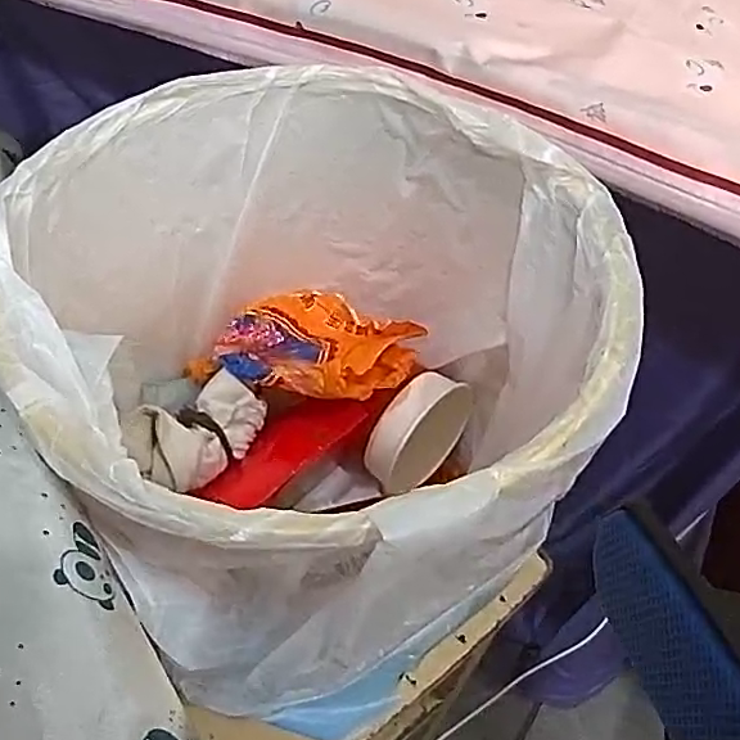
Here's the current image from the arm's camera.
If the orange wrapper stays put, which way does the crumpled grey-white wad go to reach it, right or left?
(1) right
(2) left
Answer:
(1)
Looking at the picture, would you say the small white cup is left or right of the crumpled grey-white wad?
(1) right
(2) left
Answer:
(1)
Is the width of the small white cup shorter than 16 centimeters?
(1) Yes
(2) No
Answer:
(1)
